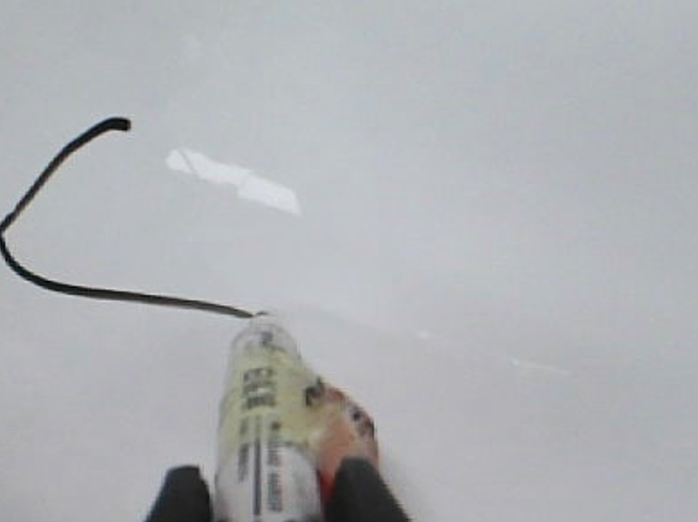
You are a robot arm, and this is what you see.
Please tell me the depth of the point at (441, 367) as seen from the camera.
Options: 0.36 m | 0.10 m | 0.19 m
0.19 m
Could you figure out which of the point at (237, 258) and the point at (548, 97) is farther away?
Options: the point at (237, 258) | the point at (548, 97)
the point at (237, 258)
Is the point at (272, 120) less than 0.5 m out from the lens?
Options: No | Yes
Yes
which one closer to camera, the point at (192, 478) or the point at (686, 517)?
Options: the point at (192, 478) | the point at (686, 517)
the point at (192, 478)
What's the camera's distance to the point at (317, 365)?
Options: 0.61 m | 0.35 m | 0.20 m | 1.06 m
0.20 m
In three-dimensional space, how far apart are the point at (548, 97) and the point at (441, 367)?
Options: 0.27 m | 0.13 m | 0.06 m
0.06 m
